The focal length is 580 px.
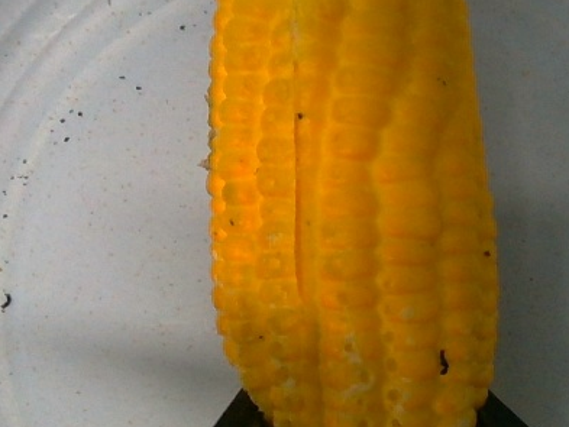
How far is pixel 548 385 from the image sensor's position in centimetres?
11.5

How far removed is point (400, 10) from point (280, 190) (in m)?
0.03

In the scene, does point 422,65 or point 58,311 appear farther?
point 58,311

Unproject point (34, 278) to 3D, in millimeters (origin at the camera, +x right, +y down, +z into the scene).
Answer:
(-56, 15, 129)

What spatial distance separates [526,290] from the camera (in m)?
0.12

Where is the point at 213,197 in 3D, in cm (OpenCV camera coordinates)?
(-1.0, -0.2, 8.3)

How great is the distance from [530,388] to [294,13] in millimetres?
89

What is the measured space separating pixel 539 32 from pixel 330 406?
0.09 meters

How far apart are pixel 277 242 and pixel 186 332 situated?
0.06m

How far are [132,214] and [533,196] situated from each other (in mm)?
84

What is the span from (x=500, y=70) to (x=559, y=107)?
1.4cm

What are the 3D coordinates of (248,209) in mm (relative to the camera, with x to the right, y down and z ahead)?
(-5, 0, 79)

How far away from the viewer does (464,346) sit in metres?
0.07

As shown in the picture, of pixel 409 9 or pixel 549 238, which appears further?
pixel 549 238

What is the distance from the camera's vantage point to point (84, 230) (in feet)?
0.42

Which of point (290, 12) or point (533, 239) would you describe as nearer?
point (290, 12)

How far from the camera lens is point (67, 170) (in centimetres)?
12.8

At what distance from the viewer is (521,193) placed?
11.6 cm

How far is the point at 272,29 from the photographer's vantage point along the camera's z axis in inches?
3.08

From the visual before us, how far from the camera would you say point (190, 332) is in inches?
4.94

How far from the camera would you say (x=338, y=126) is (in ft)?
0.24
